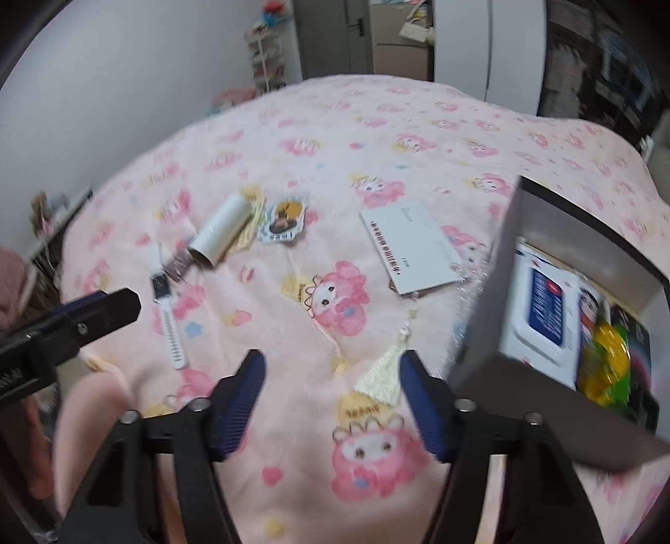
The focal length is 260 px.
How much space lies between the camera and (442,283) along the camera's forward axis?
25.1 centimetres

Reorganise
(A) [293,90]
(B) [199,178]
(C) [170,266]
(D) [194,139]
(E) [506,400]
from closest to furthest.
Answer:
1. (E) [506,400]
2. (C) [170,266]
3. (B) [199,178]
4. (D) [194,139]
5. (A) [293,90]

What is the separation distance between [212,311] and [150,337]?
8.2cm

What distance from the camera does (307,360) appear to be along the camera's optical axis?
0.216 metres

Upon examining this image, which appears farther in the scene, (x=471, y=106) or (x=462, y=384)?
(x=471, y=106)

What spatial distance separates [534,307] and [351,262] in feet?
0.621

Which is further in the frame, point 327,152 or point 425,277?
point 327,152

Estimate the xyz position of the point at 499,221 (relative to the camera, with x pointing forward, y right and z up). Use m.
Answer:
(0.304, 0.240, 0.093)

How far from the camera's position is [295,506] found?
0.144 m

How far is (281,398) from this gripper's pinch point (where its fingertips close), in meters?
0.097

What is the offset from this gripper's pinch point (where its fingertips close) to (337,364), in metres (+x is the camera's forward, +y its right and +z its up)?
(0.083, 0.005, -0.029)

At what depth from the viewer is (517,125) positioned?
55.2 centimetres

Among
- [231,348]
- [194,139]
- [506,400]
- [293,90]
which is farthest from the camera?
[293,90]

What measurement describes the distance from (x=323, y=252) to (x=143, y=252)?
282mm

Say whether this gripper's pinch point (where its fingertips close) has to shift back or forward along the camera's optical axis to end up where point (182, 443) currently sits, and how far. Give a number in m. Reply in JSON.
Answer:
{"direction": "back", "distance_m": 0.076}

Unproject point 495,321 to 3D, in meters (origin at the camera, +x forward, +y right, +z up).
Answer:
(0.137, 0.103, -0.022)

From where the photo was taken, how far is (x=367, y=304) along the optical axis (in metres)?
0.246

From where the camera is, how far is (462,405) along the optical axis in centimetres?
7.1

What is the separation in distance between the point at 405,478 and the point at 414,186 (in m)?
0.371

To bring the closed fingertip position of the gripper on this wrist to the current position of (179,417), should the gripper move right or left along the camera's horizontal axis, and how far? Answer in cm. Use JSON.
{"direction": "left", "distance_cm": 4.9}

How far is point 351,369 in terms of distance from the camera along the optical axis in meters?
0.209

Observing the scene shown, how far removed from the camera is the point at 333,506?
0.468ft

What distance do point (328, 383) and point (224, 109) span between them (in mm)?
2219

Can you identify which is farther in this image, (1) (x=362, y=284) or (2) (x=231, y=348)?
(1) (x=362, y=284)

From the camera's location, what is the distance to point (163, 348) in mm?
223

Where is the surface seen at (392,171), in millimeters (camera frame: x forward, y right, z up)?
(395, 102, 193)

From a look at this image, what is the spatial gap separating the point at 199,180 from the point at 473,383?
52.2 cm
